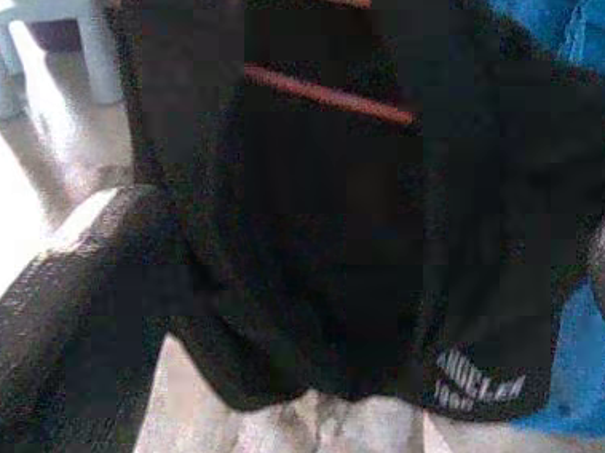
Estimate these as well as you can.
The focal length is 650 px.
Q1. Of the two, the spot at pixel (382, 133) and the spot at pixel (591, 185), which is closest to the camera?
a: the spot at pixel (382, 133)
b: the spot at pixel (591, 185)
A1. b

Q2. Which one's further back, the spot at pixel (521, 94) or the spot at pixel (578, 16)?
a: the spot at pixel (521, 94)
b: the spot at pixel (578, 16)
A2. b

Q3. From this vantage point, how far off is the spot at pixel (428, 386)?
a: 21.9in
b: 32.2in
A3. a

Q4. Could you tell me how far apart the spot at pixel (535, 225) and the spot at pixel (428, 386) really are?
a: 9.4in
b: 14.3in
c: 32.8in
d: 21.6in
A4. a

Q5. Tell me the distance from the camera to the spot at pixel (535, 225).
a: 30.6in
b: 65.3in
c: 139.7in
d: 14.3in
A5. d

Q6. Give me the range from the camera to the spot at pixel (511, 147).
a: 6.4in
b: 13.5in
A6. b

